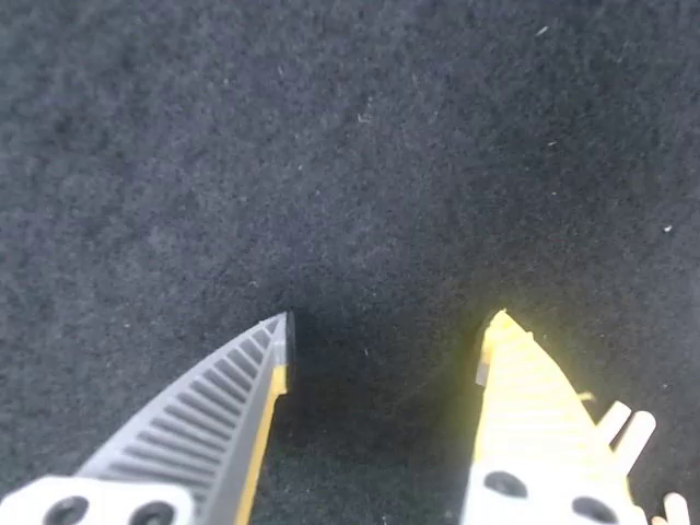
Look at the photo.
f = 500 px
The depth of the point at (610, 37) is 108 mm.
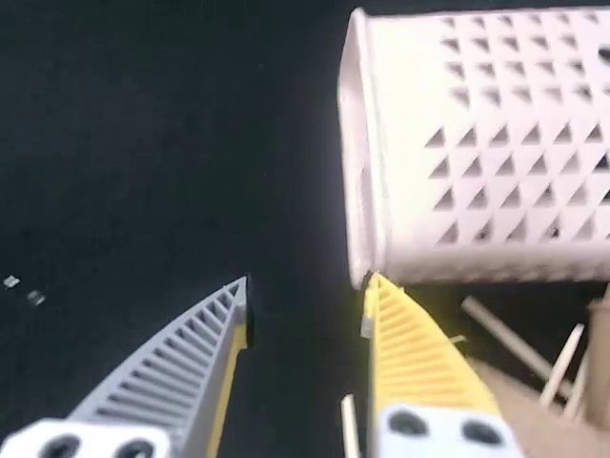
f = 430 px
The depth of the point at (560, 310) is 252 mm.
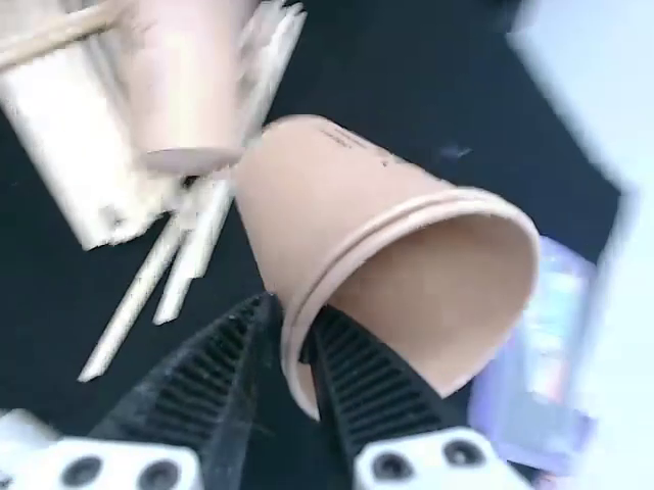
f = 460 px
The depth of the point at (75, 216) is 240 mm.
